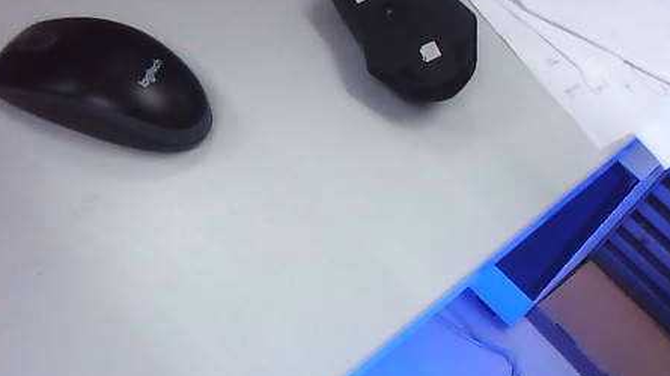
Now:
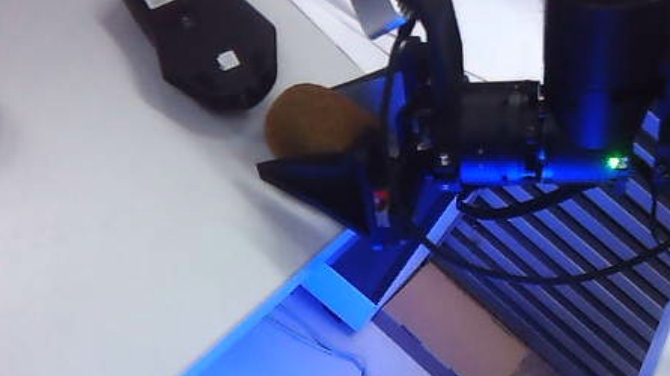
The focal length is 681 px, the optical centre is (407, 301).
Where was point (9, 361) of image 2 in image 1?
[223, 332]
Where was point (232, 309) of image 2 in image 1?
[419, 297]
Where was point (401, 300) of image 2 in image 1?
[558, 298]
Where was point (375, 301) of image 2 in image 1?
[532, 297]
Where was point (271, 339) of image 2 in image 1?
[425, 327]
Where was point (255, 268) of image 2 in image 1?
[442, 259]
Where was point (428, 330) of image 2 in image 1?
[584, 330]
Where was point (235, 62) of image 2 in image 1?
[437, 53]
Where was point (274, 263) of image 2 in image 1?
[461, 256]
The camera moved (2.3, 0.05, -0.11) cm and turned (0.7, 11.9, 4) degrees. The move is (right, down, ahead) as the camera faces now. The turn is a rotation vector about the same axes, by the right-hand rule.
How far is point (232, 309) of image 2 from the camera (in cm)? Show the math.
Match in image 1: (419, 297)
Lens distortion: small
With the camera's turn undone = (419, 297) rotated by (-0.7, -11.9, -4) degrees = (276, 310)
Parallax in x = 276 - 232 = 44 px
Pixels from centre = 276 - 407 = -131 px
Depth = (focal length · move right - pixels from centre · move ahead) / parallax = (681 · 2.3 - (-131) · (-0.11)) / 44 = (1566.3 - 14.41) / 44 = 1551.89 / 44 = 35.3 cm
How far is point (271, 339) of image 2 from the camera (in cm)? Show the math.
Match in image 1: (425, 327)
Lens distortion: small
With the camera's turn undone = (425, 327) rotated by (-0.7, -11.9, -4) degrees = (284, 340)
Parallax in x = 284 - 271 = 13 px
Pixels from centre = 284 - 407 = -123 px
Depth = (focal length · move right - pixels from centre · move ahead) / parallax = (681 · 2.3 - (-123) · (-0.11)) / 13 = (1566.3 - 13.53) / 13 = 1552.77 / 13 = 119.4 cm
